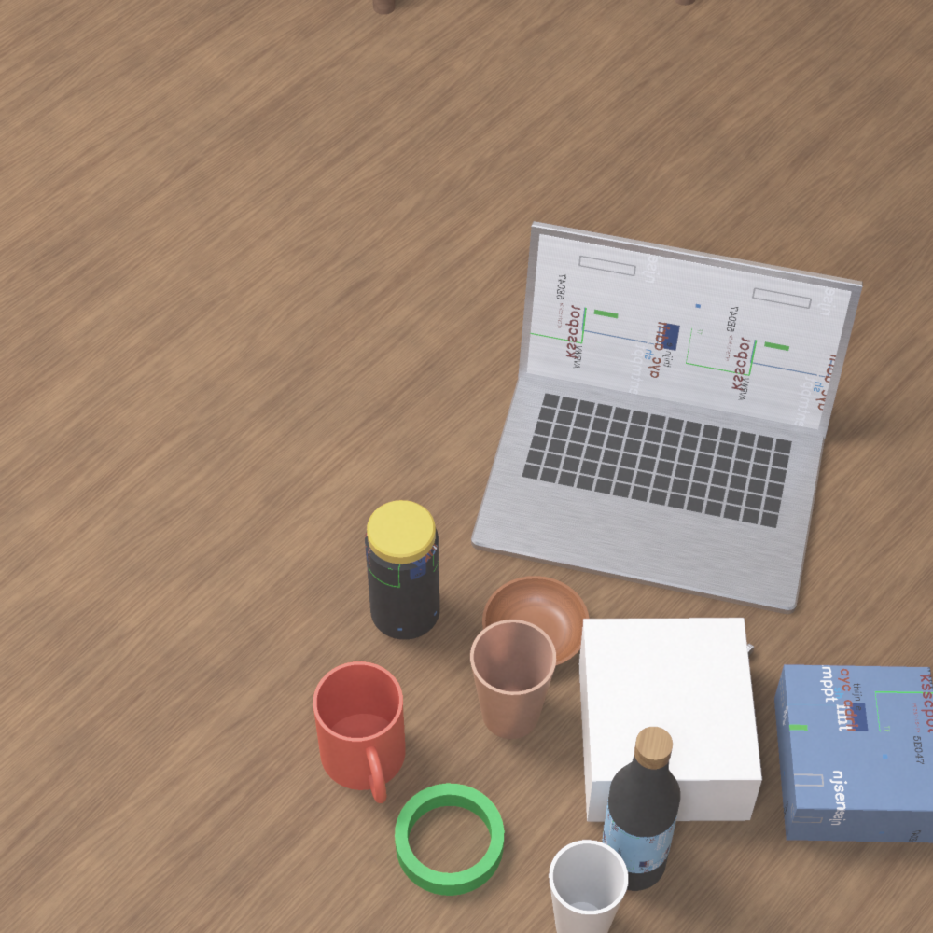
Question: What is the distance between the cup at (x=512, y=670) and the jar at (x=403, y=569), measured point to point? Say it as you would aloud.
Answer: Fifteen centimetres.

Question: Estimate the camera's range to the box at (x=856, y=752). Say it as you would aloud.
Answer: One hundred sixty-seven centimetres.

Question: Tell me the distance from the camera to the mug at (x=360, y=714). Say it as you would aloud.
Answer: One hundred seventy-six centimetres.

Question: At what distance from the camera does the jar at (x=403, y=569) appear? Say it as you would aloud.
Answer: One hundred seventy centimetres.

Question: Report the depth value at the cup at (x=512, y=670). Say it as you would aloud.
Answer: One hundred seventy-five centimetres.

